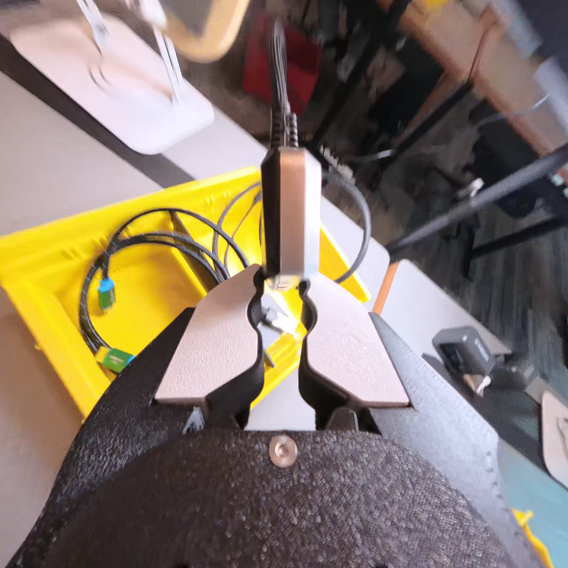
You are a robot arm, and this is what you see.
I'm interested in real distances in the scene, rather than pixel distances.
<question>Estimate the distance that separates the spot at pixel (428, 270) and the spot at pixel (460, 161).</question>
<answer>A straight line from the spot at pixel (428, 270) to the spot at pixel (460, 161) would be 152.1 centimetres long.</answer>
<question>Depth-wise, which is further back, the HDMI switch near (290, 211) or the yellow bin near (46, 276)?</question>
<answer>Of the HDMI switch near (290, 211) and the yellow bin near (46, 276), the camera is farther from the yellow bin.</answer>
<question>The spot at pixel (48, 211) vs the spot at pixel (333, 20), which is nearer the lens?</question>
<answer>The nearer to the camera, of the spot at pixel (48, 211) and the spot at pixel (333, 20), is the spot at pixel (48, 211).</answer>
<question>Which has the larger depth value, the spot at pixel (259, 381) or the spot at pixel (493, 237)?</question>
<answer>Seen from the camera, of the spot at pixel (259, 381) and the spot at pixel (493, 237) the further one is the spot at pixel (493, 237).</answer>
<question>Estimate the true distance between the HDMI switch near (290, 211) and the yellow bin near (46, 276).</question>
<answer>A string stretched from the HDMI switch near (290, 211) to the yellow bin near (46, 276) would measure 26.1 centimetres.</answer>
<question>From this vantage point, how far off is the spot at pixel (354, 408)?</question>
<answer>The distance from the camera to the spot at pixel (354, 408) is 6.3 centimetres.</answer>
